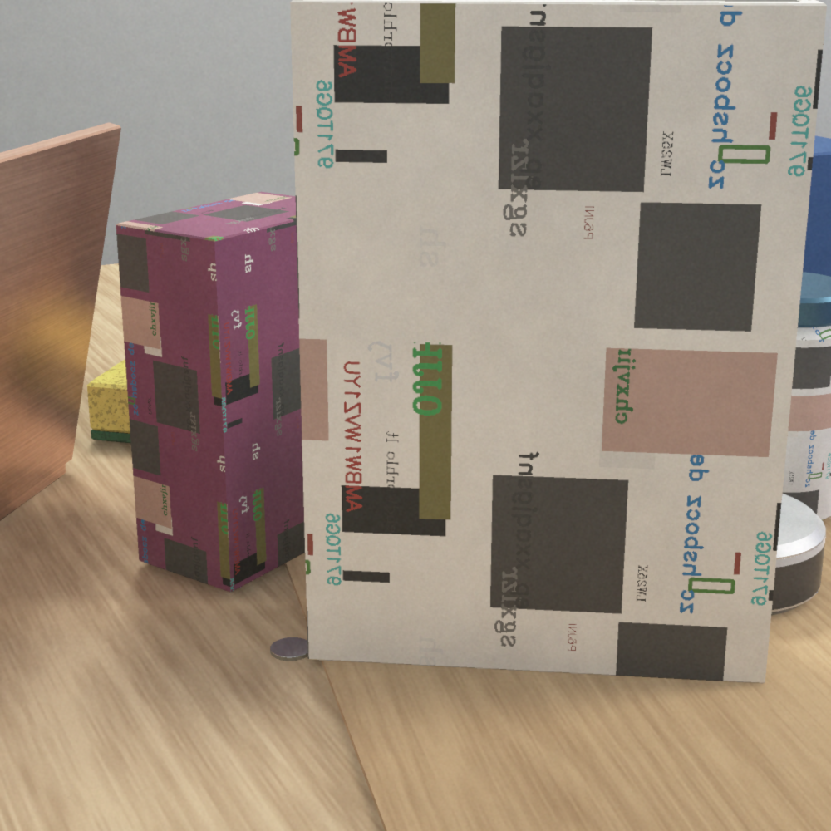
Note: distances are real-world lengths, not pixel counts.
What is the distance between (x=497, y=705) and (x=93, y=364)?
54.8 cm

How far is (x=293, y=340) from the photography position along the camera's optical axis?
0.676 meters

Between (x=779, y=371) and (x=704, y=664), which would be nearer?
(x=779, y=371)

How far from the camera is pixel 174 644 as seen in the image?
2.073ft

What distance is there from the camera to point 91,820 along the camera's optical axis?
50.8 cm

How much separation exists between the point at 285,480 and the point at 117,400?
0.208 m

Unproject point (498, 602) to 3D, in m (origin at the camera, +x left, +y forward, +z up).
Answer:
(-0.034, 0.594, -0.078)

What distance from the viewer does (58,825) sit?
1.657ft

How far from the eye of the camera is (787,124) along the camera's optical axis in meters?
0.519

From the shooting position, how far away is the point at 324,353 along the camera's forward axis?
1.859 ft

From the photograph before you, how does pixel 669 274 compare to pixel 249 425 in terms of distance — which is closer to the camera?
pixel 669 274

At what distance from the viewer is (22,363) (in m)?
0.727

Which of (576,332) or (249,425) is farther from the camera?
(249,425)

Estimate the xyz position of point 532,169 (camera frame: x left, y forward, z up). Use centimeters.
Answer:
(-4.4, 53.4, 9.2)

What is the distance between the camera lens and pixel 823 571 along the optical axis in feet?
2.287

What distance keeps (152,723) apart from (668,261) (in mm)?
272

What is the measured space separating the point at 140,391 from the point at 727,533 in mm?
280
